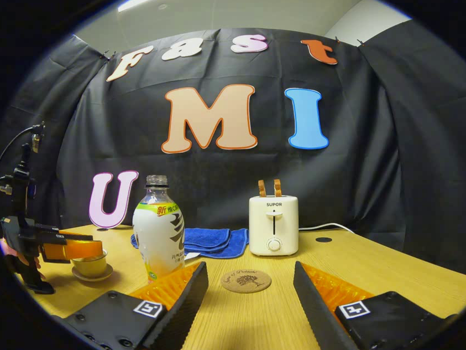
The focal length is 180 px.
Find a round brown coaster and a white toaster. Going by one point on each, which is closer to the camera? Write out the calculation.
Round brown coaster: pixel (245, 280), depth ≈ 28.4 cm
White toaster: pixel (272, 210), depth ≈ 40.7 cm
Compare the depths: 28.4 < 40.7
Closer to the camera: round brown coaster
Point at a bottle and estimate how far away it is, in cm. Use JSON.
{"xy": [159, 224], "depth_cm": 15.8}
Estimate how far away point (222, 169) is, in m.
0.63
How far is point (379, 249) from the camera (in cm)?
36.2
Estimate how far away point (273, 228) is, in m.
0.40
